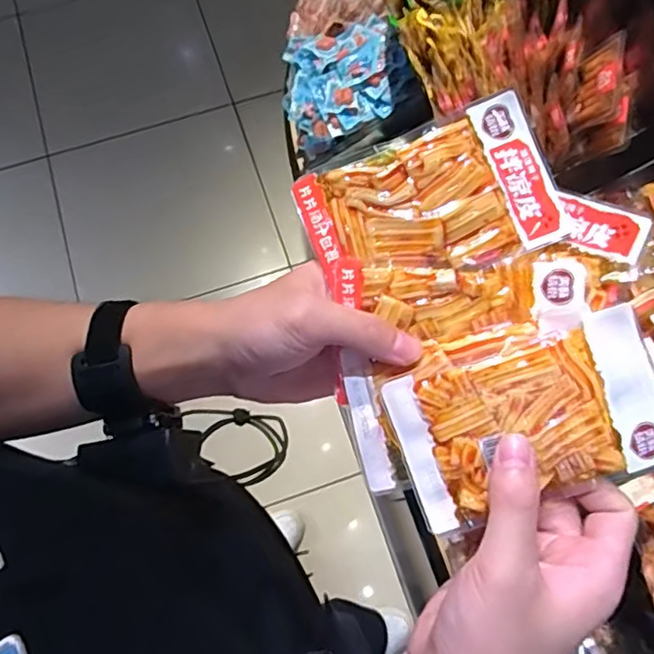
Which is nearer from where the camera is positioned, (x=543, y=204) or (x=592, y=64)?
(x=543, y=204)

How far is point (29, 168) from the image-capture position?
5.617ft

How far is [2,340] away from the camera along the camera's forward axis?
319mm

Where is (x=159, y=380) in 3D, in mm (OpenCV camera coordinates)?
(-93, 30, 319)

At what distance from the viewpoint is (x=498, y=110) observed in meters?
0.292

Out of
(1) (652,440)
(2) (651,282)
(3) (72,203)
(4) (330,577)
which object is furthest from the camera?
(3) (72,203)

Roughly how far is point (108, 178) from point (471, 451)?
1785 mm

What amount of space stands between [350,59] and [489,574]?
93.7cm

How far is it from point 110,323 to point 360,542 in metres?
1.220

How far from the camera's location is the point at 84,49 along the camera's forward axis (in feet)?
6.552

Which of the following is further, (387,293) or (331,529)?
(331,529)

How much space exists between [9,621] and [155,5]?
2168mm

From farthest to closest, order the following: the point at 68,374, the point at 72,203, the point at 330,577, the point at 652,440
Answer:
the point at 72,203
the point at 330,577
the point at 68,374
the point at 652,440

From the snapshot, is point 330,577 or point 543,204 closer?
point 543,204

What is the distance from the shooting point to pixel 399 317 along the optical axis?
29.5cm

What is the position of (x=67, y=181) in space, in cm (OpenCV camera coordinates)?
(-80.6, -45.4, 175.6)

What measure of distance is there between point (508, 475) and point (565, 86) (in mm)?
524

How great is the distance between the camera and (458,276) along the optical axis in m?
0.289

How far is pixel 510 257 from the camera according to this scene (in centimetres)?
29.2

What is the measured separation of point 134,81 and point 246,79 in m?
0.434

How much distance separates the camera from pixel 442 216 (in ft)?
0.948

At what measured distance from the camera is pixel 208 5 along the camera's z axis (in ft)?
6.802

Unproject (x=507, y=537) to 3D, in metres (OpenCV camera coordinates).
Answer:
(0.077, 0.090, 0.252)
